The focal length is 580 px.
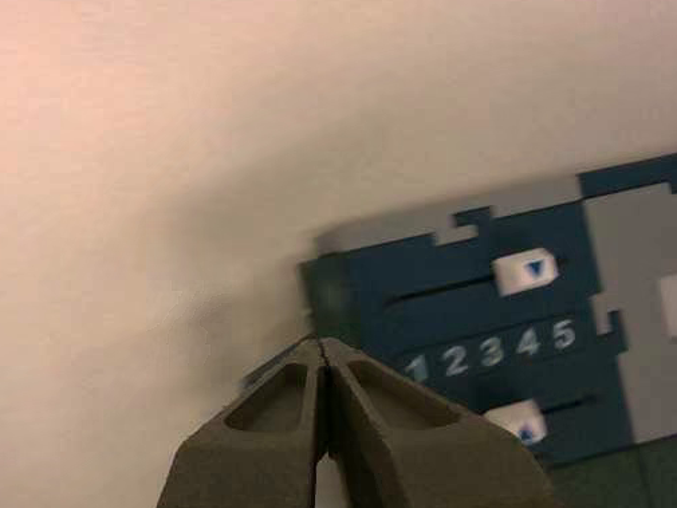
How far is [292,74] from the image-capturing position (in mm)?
310

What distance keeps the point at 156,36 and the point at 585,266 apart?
23.5 centimetres

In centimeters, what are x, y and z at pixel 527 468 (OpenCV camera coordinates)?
(2.4, 2.8, 7.7)

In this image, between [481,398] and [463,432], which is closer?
[463,432]

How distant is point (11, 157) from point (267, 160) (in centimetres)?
13.3

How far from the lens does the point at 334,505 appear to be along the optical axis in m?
0.268

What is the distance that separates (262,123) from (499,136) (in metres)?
0.129

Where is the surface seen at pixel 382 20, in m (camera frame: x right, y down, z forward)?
(0.023, -0.126, 0.319)

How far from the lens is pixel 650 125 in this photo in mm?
339

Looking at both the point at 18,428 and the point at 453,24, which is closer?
the point at 18,428

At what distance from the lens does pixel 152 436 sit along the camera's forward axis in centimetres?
29.1

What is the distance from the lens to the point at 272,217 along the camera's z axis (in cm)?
30.5

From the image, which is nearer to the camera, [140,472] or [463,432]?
[463,432]

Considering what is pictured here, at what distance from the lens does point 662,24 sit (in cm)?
34.3

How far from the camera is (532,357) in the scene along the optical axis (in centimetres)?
23.2

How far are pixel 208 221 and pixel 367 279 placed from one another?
113 mm

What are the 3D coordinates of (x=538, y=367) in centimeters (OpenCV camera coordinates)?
(7.7, 4.4, 23.2)

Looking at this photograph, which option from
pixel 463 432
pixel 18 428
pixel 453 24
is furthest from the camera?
pixel 453 24

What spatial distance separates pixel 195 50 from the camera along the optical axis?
303 millimetres

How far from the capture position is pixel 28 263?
0.935 feet

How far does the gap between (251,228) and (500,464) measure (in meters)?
0.239

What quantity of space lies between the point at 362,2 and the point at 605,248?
7.12 inches

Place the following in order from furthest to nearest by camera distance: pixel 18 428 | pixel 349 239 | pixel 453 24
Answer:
pixel 453 24 → pixel 18 428 → pixel 349 239
